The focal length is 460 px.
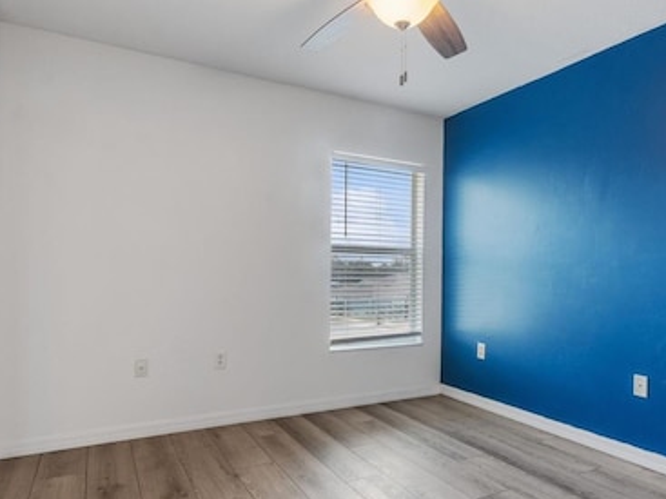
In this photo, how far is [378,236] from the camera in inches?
152

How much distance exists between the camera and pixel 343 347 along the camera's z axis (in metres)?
3.63

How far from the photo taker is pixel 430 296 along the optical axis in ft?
13.1

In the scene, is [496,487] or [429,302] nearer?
[496,487]

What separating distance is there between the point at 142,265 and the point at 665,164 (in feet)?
10.3

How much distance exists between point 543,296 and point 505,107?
147cm

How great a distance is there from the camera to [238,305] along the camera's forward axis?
3.26 m

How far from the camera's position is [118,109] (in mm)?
2982

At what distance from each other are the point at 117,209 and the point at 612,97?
3112 millimetres

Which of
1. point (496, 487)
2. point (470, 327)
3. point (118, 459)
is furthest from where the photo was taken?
point (470, 327)

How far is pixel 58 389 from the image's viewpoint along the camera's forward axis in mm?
2770

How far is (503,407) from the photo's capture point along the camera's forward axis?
10.9 feet

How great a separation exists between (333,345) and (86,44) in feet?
8.46

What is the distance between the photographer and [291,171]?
3464mm

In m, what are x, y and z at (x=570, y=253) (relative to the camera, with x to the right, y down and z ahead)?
(1.58, 0.03, 2.92)

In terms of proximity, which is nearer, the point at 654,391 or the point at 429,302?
the point at 654,391

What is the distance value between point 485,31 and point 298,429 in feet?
8.91

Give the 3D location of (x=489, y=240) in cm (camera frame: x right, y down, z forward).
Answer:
(125, -6, 355)

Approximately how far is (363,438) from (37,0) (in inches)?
120

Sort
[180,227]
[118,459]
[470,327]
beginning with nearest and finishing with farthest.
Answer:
[118,459]
[180,227]
[470,327]

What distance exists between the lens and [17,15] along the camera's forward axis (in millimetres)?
2673

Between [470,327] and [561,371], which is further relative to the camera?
[470,327]

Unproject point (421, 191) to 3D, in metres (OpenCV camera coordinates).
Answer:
(0.80, -0.50, 4.02)
